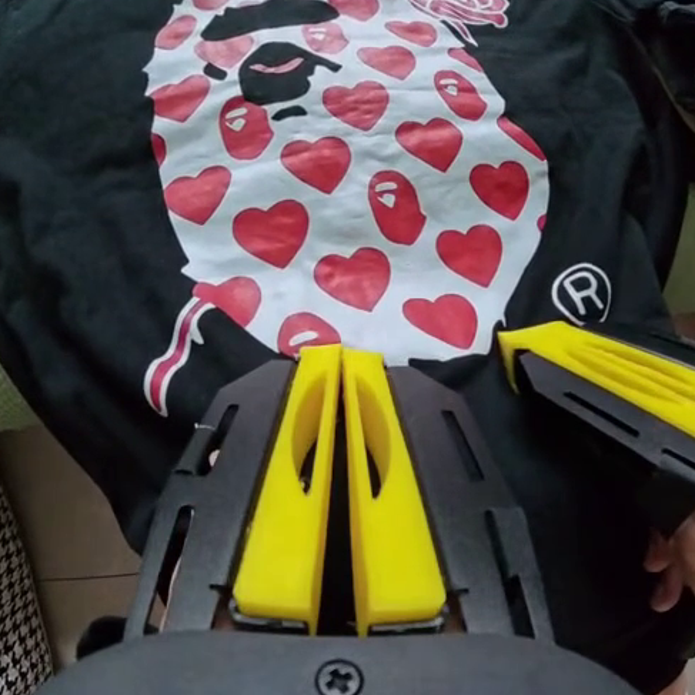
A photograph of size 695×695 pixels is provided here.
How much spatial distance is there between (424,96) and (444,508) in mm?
268

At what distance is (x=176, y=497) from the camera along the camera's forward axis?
76 mm

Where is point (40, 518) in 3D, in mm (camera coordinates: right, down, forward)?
(-572, 305, 574)

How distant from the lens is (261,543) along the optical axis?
0.069 m

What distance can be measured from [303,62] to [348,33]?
0.051 metres

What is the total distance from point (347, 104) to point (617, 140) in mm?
213

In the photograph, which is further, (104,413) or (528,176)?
(528,176)

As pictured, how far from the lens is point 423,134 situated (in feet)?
0.786

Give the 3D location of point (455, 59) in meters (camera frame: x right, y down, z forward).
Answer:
(0.082, -0.222, 0.261)

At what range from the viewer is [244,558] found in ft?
0.218

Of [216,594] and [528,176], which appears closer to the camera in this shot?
[216,594]

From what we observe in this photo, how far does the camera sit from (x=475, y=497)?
3.09 inches

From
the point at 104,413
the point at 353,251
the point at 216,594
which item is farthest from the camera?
the point at 353,251

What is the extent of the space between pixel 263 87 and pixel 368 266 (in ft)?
0.472

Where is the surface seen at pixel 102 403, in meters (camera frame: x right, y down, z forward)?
(-0.131, 0.028, 0.190)

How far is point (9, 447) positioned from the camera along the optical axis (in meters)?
0.581

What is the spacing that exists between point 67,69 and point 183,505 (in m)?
0.335

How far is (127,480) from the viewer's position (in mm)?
190

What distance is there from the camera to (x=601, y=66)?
265 mm

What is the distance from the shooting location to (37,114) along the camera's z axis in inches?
8.35

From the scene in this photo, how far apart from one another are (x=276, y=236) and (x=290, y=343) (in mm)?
65

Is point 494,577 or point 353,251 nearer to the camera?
point 494,577

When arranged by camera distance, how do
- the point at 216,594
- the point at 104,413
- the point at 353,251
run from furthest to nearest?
1. the point at 353,251
2. the point at 104,413
3. the point at 216,594
